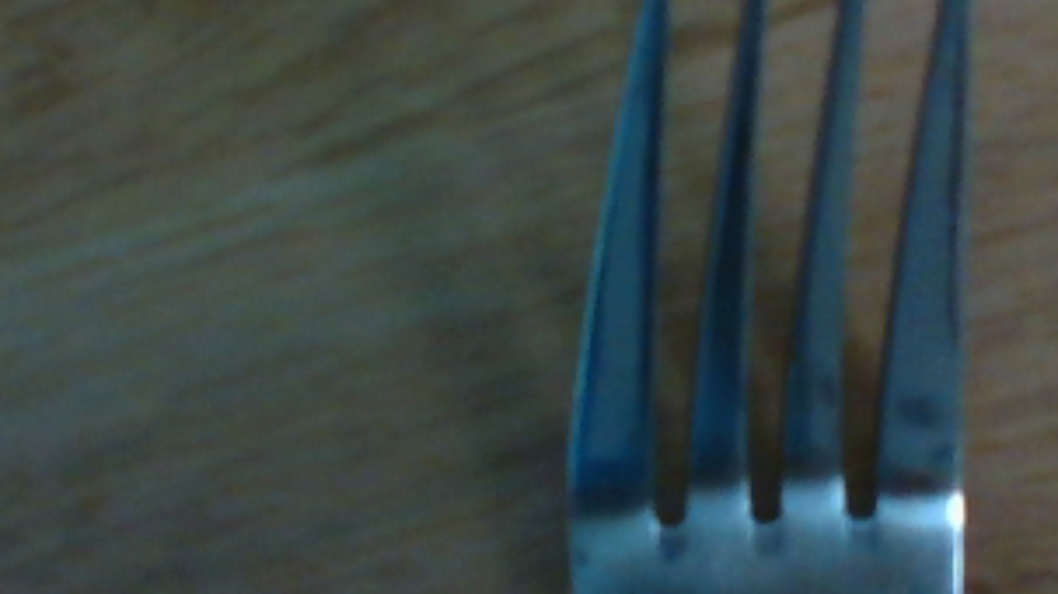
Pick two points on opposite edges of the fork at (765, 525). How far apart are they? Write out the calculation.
Actual size ~ 2.6 cm
Opposite edges: (569, 523), (960, 528)
Size in the image = sqrt((960 - 569)**2 + (528 - 523)**2) = 391 px
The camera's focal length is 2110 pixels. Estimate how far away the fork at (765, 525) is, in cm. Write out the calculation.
Distance from the camera = focal length * actual size / size in the image = 2110 * 2.6 / 391 = 14.0 cm
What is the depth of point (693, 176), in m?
0.152
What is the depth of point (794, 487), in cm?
14.5
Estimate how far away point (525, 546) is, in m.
0.149
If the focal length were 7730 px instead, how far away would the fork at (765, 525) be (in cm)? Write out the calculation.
Distance from the camera = focal length * actual size / size in the image = 7730 * 2.6 / 391 = 51.4 cm
